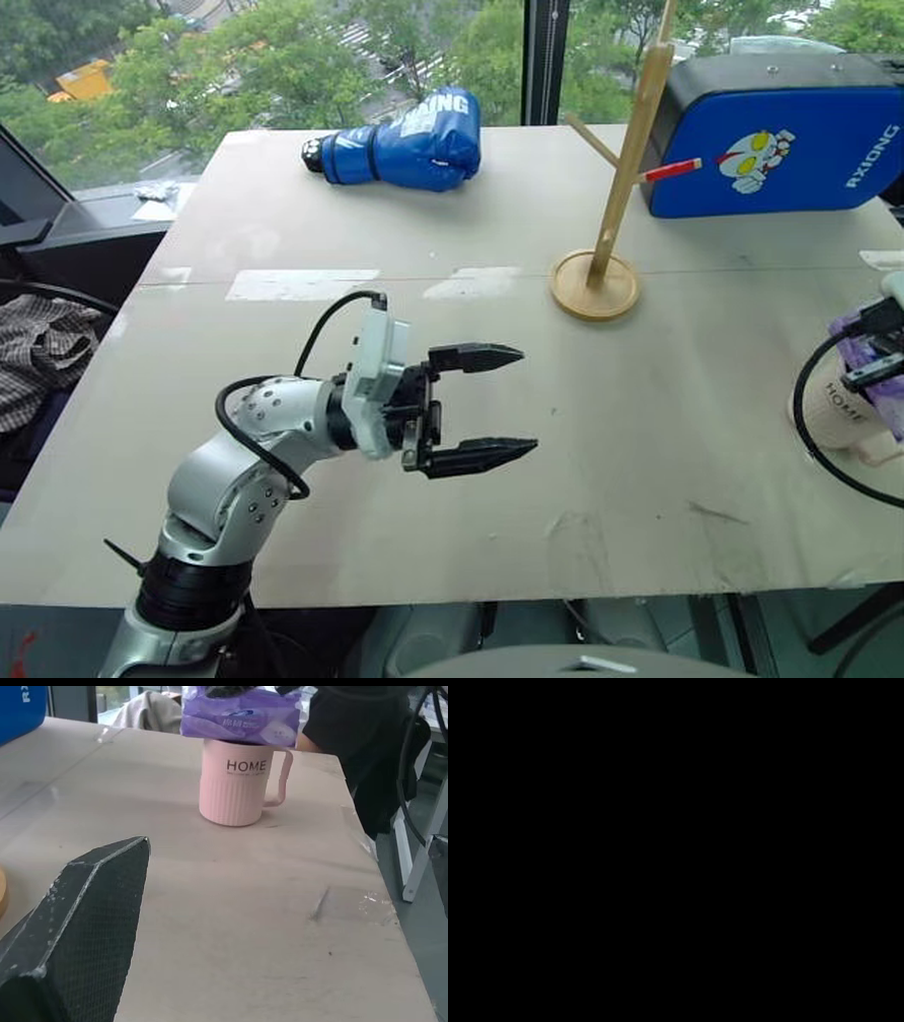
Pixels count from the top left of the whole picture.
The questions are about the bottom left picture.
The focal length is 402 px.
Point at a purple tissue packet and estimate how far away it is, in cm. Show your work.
Pixel: (240, 713)
Edges: (182, 703), (299, 718)
Apparent span = √((299 - 182)² + (718 - 703)²) = 118 px
Physical span ≈ 11.0 cm
Distance = focal length · physical span / apparent span = 402 · 11.0 / 118 = 37.5 cm
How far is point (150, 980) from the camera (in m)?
0.252
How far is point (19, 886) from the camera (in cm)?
31.5
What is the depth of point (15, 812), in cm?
41.6
